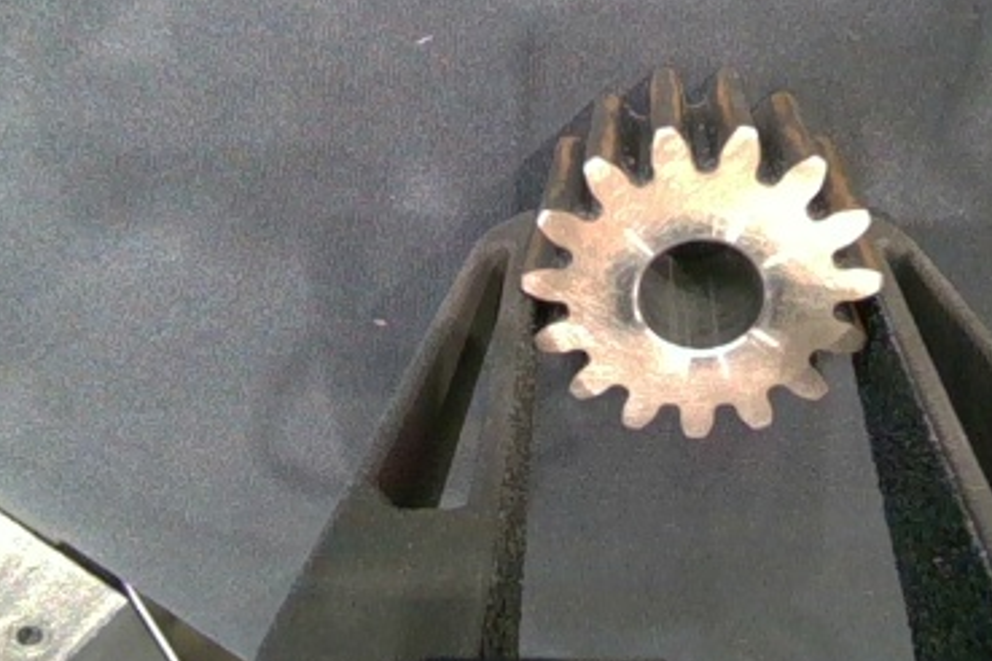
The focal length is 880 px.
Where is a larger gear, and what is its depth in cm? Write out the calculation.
Pixel: (697, 288)
Edge pixels: (642, 425), (765, 104)
Size in the image = √((765 - 642)² + (425 - 104)²) = 344 px
Actual size ≈ 4.3 cm
Distance = focal length × actual size / size in the image = 880 × 4.3 / 344 = 11.0 cm
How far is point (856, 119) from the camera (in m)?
0.12
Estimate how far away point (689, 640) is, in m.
0.16
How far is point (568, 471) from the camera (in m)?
0.14
